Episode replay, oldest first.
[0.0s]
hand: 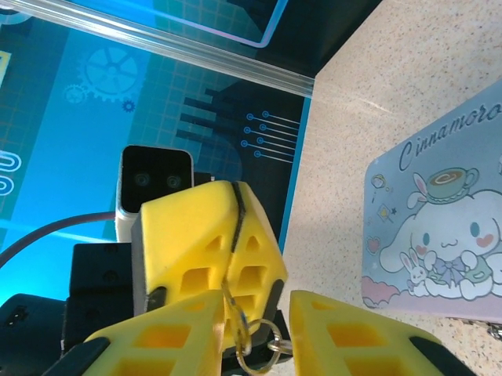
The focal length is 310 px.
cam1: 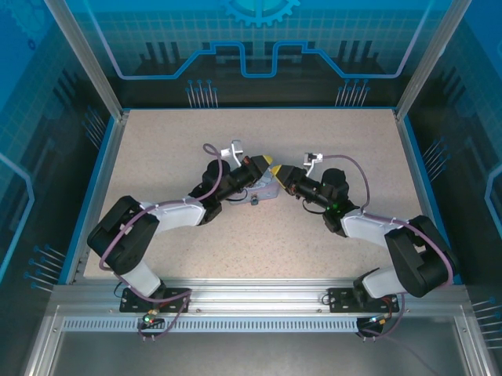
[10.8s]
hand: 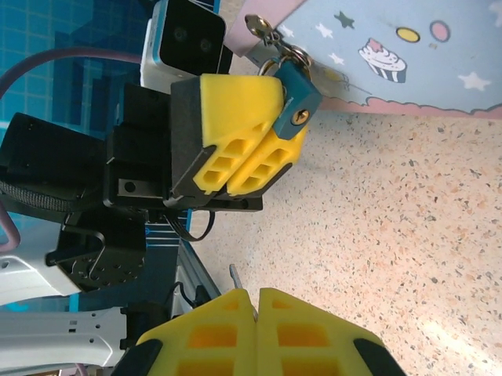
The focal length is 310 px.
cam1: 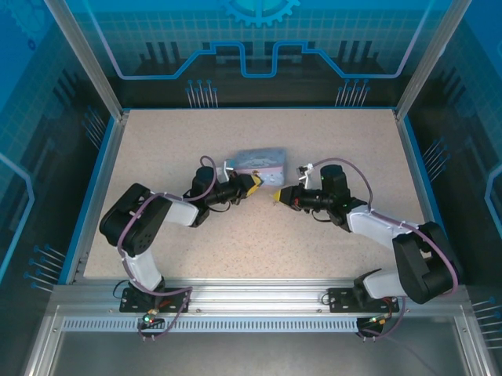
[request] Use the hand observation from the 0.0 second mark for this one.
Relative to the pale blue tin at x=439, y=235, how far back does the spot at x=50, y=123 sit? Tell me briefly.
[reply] Looks like 51.0 centimeters.
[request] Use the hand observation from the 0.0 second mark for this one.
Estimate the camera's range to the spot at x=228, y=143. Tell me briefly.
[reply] Approximately 78.5 centimeters.
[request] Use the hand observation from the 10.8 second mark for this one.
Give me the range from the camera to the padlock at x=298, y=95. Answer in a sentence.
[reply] It's about 12.3 centimeters away.
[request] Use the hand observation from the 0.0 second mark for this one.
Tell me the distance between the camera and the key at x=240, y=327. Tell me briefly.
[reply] Close to 11.2 centimeters.
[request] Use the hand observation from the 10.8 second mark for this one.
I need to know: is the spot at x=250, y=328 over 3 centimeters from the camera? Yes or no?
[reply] yes
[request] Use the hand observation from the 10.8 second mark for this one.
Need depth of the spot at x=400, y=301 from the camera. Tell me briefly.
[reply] 20.1 centimeters or so.
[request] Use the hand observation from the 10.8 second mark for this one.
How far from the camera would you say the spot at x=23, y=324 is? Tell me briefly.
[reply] 35.9 centimeters from the camera.
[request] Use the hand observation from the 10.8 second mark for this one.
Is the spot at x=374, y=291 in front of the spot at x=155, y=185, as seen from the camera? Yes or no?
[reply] no
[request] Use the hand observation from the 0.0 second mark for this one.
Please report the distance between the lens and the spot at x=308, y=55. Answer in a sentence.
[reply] The camera is 72.1 centimeters from the spot at x=308, y=55.
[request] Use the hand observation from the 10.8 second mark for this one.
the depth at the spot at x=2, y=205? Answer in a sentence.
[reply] The spot at x=2, y=205 sits about 20.6 centimeters away.
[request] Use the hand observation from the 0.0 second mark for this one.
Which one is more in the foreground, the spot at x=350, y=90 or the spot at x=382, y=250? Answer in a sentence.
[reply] The spot at x=382, y=250 is closer to the camera.
